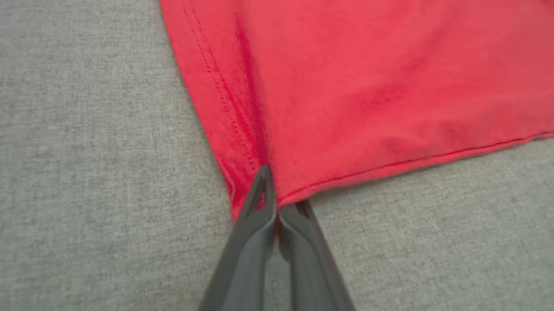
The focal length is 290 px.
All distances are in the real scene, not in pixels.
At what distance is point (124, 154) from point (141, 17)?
0.079 m

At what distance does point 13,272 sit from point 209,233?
57mm

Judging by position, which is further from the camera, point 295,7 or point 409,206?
point 295,7

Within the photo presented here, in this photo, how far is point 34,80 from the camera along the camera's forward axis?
10.7 centimetres

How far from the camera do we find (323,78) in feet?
0.452

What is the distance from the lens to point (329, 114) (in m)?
0.126

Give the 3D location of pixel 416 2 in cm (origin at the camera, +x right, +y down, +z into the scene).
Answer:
(9.5, -10.4, 19.5)

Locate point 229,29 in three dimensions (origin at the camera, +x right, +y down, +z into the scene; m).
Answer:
(-0.024, -0.064, 0.144)

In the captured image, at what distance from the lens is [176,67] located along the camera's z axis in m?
0.127

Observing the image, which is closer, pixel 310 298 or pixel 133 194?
pixel 310 298

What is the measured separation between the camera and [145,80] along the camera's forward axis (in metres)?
0.119

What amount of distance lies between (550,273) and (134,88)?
7.49 inches

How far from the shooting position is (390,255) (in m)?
0.104

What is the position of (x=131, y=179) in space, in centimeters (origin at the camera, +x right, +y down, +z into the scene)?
(-5.0, 0.8, 9.6)

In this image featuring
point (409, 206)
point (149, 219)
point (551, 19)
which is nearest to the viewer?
point (149, 219)

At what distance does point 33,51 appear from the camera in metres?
0.115

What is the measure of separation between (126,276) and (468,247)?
125 mm

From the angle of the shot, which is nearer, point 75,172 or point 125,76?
point 75,172

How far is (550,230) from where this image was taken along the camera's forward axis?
127 millimetres

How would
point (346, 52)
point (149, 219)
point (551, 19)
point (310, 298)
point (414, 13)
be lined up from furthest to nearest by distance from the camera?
point (551, 19)
point (414, 13)
point (346, 52)
point (149, 219)
point (310, 298)

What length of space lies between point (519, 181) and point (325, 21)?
0.419 feet

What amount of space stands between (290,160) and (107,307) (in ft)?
0.240

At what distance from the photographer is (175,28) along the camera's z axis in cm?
13.8
